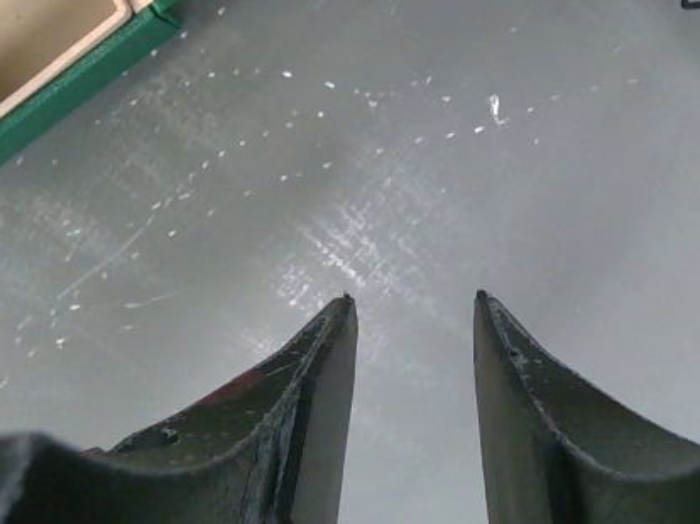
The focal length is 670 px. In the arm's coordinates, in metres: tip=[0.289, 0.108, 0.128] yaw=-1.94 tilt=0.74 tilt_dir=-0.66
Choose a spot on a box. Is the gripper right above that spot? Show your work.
Box: at (19, 19)
Where the gripper would land: (341, 222)
Offset right in the picture ≈ -0.105 m
Offset up in the picture ≈ 0.072 m
Picture right, in the arm's axes = (cos(yaw), sin(yaw)) = (cos(-1.94), sin(-1.94)) = (-0.361, -0.933)
Picture up, in the arm's axes = (-sin(yaw), cos(yaw)) = (0.933, -0.361)
Move = offset right × picture right + offset up × picture up = -0.105 × (-0.361, -0.933) + 0.072 × (0.933, -0.361) = (0.105, 0.072) m
Target = tip + move = (0.289, 0.108) + (0.105, 0.072) = (0.394, 0.180) m
Length of the move = √(0.105² + 0.072²) = 0.127 m
Lined up (within 0.02 m)? 0.127 ≥ 0.02, so no
